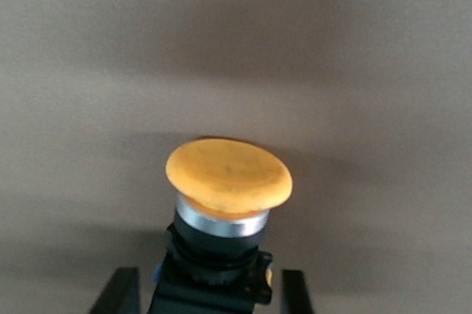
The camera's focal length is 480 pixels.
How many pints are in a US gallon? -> 8 pints
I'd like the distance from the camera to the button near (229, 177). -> 139 mm
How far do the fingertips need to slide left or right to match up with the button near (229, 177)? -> right 7 mm
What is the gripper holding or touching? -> Nothing clearly visible; possibly the black base
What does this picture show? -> A yellow mushroom-shaped push button with a silver collar and a black base sits in front of a plain, blurry grey-brown surface.
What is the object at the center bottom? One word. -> Button
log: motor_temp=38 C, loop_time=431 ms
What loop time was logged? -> The logged loop time was 431 ms.
